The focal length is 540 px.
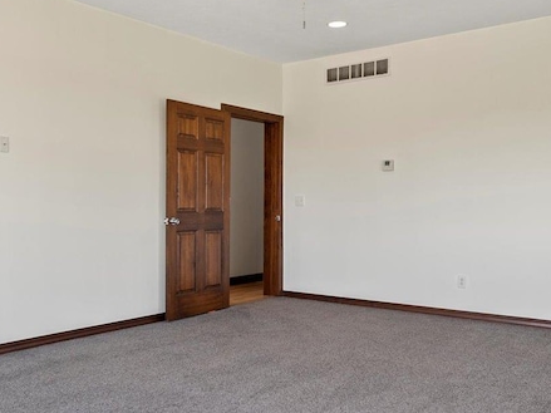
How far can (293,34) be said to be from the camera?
5258 mm

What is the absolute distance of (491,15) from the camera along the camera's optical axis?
4733 mm

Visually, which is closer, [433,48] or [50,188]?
[50,188]

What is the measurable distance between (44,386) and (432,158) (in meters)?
3.99

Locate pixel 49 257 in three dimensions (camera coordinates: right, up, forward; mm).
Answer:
(-1761, -401, 4227)

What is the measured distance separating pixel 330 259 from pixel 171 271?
1.93m

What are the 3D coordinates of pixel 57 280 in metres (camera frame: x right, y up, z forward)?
(-1.73, -0.59, 4.28)

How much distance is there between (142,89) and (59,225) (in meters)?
1.45

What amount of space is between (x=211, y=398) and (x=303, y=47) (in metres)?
3.94

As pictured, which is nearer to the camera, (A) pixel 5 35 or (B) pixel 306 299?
(A) pixel 5 35

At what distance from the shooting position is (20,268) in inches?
159

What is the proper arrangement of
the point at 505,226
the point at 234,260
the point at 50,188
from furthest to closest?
1. the point at 234,260
2. the point at 505,226
3. the point at 50,188

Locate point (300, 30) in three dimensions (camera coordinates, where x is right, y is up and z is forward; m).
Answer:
(0.24, 1.66, 5.15)

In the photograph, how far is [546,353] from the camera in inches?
154

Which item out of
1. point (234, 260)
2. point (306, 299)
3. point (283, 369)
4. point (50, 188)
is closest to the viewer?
point (283, 369)

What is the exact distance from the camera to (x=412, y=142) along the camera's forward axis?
556cm

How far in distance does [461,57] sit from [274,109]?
2.17 metres

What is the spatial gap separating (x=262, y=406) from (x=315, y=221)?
355 cm

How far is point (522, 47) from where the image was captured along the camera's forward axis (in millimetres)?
4923

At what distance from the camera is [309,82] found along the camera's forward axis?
20.7 feet

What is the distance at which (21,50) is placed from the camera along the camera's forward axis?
4.07m

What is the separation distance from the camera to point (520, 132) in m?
4.94

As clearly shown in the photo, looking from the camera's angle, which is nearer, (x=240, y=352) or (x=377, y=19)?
(x=240, y=352)
